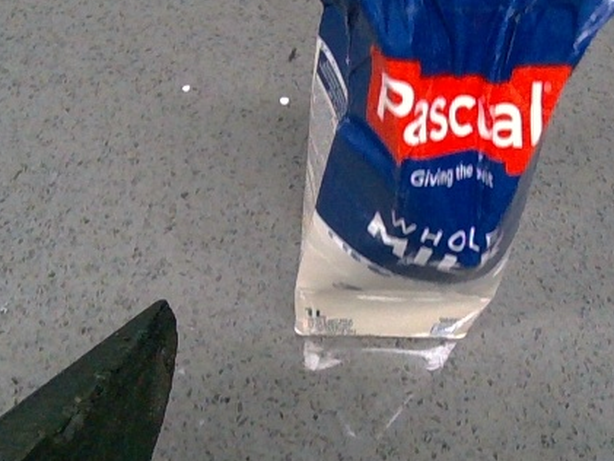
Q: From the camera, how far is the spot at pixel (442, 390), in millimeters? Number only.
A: 237
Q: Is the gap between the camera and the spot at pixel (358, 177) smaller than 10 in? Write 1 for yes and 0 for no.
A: 1
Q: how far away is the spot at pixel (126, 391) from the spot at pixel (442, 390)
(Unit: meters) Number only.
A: 0.178
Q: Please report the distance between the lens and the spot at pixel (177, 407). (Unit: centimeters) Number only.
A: 23.5
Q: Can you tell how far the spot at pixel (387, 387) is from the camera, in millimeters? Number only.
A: 238
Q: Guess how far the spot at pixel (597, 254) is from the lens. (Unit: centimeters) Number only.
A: 26.7
